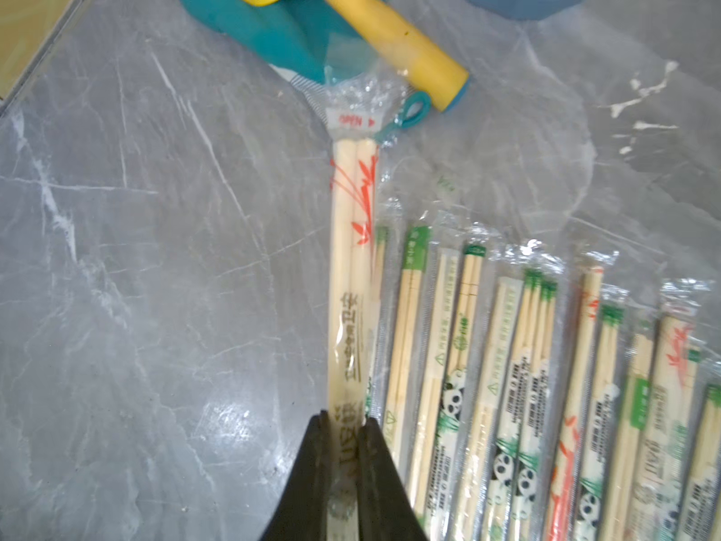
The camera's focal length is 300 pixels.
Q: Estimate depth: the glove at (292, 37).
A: 17.8cm.
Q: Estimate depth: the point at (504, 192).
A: 20.3cm.
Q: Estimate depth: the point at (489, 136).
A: 20.5cm.
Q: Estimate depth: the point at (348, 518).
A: 8.2cm.
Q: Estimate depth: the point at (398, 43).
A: 17.7cm.
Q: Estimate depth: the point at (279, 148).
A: 18.9cm.
